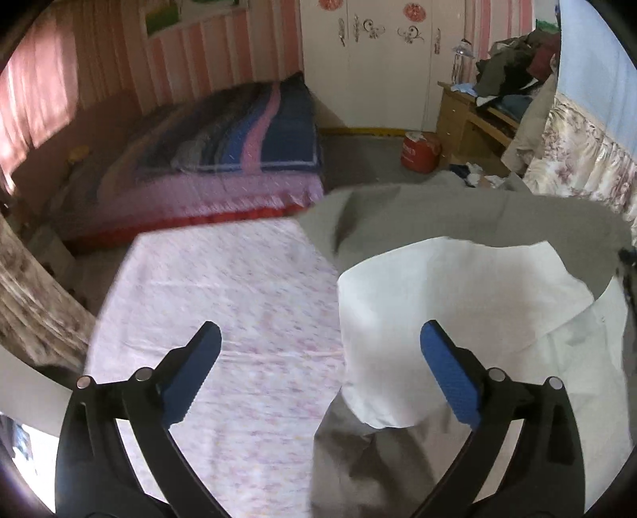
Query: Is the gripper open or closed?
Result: The gripper is open, with its two blue-padded fingers apart.
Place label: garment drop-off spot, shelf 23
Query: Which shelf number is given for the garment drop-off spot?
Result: Shelf 23
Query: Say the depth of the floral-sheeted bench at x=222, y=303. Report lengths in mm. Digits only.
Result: 245
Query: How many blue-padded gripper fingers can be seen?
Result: Two
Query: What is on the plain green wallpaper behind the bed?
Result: The wallpaper isn't plain green; it has pink and pale stripes.
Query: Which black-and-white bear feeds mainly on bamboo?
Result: The giant panda
